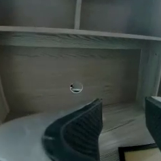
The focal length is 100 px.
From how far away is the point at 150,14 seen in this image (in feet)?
0.951

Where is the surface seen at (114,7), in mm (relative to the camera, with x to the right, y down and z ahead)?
(112, -279, 312)

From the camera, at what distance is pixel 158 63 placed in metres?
0.307

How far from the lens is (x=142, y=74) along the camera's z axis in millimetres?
425

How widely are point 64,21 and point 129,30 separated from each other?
261 mm

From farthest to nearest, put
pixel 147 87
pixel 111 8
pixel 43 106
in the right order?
pixel 43 106
pixel 147 87
pixel 111 8

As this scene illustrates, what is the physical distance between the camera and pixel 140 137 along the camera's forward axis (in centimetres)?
31.4

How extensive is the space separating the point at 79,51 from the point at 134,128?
357 mm

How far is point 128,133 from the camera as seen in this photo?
1.127 feet

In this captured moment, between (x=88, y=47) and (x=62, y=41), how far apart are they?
96 millimetres

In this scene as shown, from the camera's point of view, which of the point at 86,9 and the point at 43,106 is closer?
the point at 86,9

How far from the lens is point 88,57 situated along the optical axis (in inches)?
15.62

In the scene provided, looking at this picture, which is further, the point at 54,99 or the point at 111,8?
the point at 54,99

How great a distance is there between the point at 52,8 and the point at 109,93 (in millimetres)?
417

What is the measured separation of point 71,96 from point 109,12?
1.225 ft

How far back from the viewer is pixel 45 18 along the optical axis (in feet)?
1.073

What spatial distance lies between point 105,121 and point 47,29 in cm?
37.7

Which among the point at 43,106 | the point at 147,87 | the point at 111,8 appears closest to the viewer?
the point at 111,8

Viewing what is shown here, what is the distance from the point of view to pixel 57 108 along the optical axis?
0.484 meters

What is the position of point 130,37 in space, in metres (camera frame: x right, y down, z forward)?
(0.136, -0.117, 0.245)

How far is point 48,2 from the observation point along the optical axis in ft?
0.995

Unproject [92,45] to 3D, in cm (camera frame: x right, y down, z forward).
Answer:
(4.0, -12.5, 36.5)
